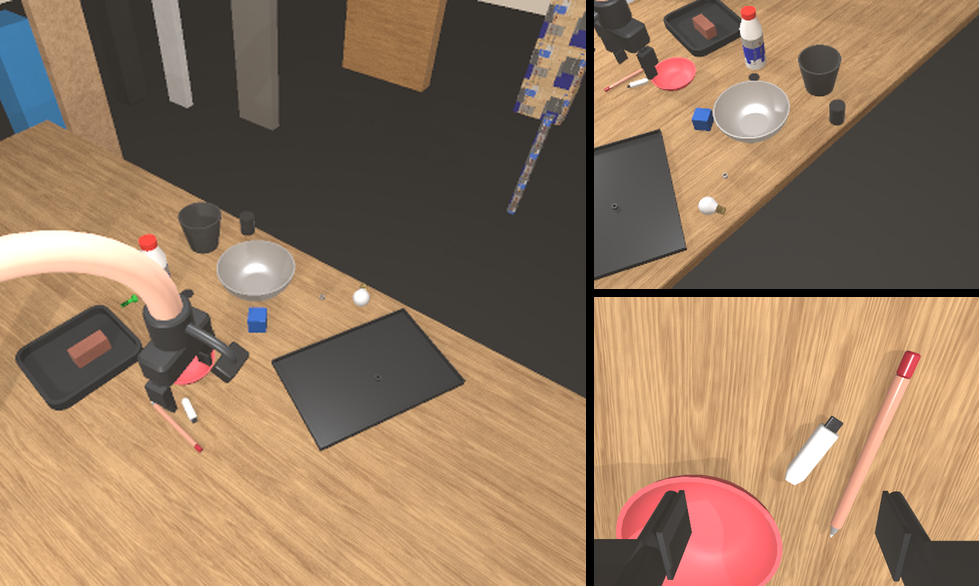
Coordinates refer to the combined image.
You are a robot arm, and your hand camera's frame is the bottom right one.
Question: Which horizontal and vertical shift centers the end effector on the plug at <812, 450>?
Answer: It needs 1.7 centimeters right and 0.8 centimeters up.

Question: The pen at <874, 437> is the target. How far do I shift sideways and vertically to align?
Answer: About 5.0 centimeters right and 1.7 centimeters up.

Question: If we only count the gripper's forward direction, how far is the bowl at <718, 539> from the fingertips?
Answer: I'd say 4.9 centimeters.

